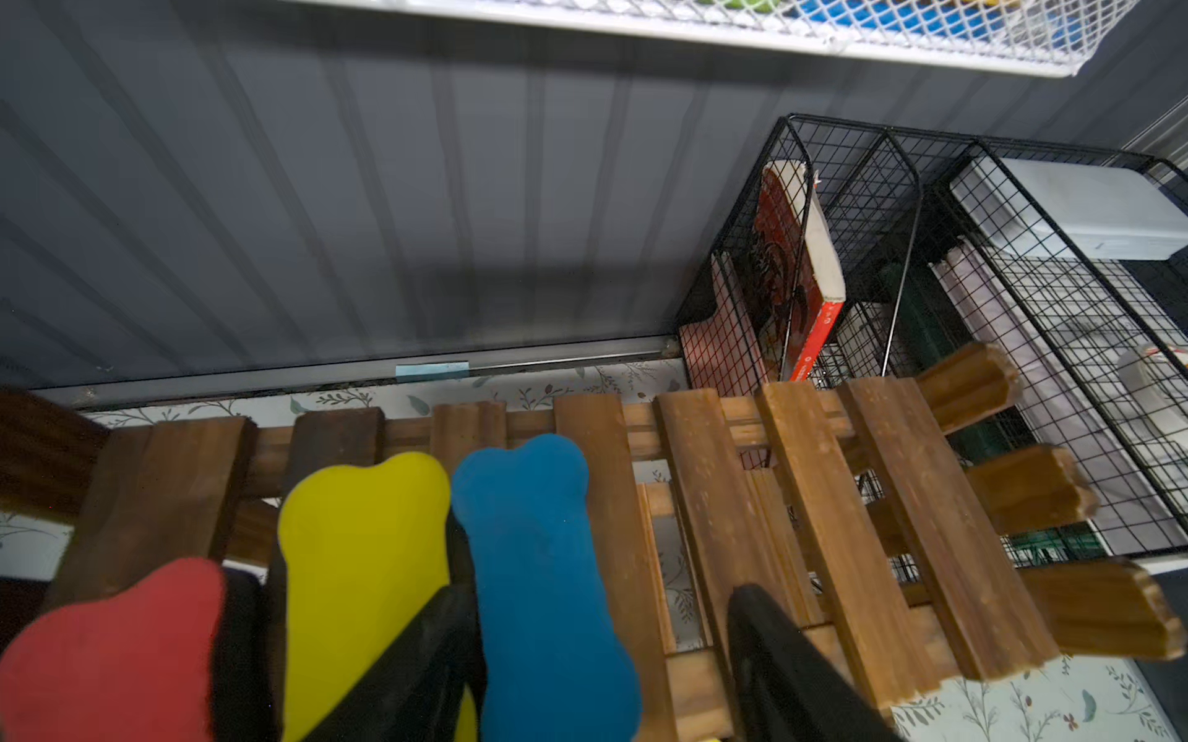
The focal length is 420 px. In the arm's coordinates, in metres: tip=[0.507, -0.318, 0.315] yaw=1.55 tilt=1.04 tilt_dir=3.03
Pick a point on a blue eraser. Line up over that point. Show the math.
Blue eraser: at (545, 565)
Where the gripper would land: (593, 605)
Error right in the image ~ -0.011 m
Error up in the image ~ 0.008 m
Image right, in the arm's axes = (cos(yaw), sin(yaw)) = (cos(1.55), sin(1.55)) = (0.021, 1.000)
Image up, in the arm's axes = (-sin(yaw), cos(yaw)) = (-1.000, 0.021)
Move = error right * image right + error up * image up = -0.011 * (0.021, 1.000) + 0.008 * (-1.000, 0.021) = (-0.008, -0.011) m
New position = tip + move = (0.507, -0.318) + (-0.008, -0.011) = (0.499, -0.329) m
Distance to move = sqrt((-0.008)**2 + (-0.011)**2) = 0.014 m
Lined up to begin with (within 0.02 m)? 0.014 < 0.02, so yes
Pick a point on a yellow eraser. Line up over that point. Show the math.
Yellow eraser: at (361, 553)
Where the gripper would land: (593, 605)
Error right in the image ~ -0.055 m
Error up in the image ~ 0.011 m
Image right, in the arm's axes = (cos(yaw), sin(yaw)) = (cos(1.55), sin(1.55)) = (0.021, 1.000)
Image up, in the arm's axes = (-sin(yaw), cos(yaw)) = (-1.000, 0.021)
Move = error right * image right + error up * image up = -0.055 * (0.021, 1.000) + 0.011 * (-1.000, 0.021) = (-0.012, -0.055) m
New position = tip + move = (0.507, -0.318) + (-0.012, -0.055) = (0.495, -0.373) m
Distance to move = sqrt((-0.012)**2 + (-0.055)**2) = 0.056 m
Lined up to begin with (within 0.02 m)? 0.056 >= 0.02, so no
